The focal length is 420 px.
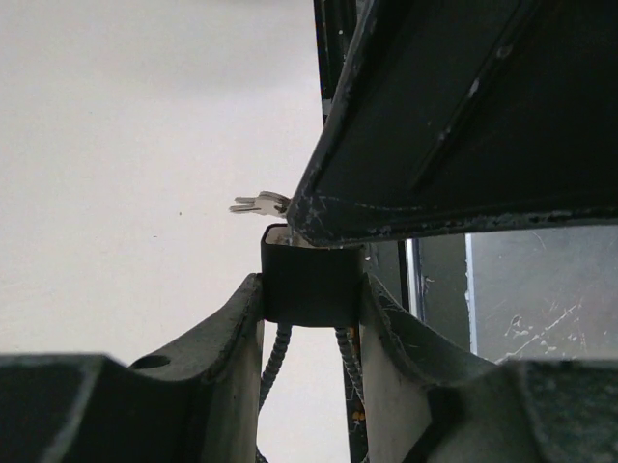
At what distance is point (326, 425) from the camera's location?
352 mm

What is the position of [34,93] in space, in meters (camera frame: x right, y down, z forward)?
(-0.161, -0.081, 0.247)

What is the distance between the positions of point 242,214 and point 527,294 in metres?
0.331

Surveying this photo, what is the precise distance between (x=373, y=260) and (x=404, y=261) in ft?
0.111

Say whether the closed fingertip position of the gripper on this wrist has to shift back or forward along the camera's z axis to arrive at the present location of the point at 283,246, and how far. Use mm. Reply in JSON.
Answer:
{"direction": "back", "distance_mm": 19}

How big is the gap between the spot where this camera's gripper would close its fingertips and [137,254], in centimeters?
17.2

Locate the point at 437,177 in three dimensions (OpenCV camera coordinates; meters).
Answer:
(0.026, -0.011, 0.082)

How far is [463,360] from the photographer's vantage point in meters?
0.075

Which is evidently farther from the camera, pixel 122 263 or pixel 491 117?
pixel 122 263

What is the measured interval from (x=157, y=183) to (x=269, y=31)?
139 millimetres

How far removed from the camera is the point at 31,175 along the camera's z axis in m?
0.249

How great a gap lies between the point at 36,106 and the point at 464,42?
10.28 inches

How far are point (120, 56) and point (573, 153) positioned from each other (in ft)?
0.902

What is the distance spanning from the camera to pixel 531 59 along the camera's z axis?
6.6 cm

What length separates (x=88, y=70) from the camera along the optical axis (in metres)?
0.258

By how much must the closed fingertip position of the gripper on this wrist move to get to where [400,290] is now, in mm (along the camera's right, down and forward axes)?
(80, 35, 222)

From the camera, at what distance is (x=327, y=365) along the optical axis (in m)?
0.348

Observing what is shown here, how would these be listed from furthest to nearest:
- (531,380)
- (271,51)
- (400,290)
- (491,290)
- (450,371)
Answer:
(491,290) > (400,290) > (271,51) > (450,371) > (531,380)

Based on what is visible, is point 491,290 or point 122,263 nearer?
point 122,263

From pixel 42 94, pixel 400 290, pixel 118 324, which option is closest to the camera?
pixel 42 94

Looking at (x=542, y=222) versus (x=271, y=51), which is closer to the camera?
(x=542, y=222)

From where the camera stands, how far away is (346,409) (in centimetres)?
36.0

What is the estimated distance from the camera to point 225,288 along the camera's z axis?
305 mm

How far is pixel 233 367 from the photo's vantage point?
0.266ft

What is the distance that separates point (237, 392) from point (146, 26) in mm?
265

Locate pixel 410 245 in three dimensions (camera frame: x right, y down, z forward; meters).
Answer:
(0.092, 0.013, 0.372)

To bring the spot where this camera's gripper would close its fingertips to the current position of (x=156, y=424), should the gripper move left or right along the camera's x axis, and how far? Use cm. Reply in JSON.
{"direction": "left", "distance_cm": 2.1}
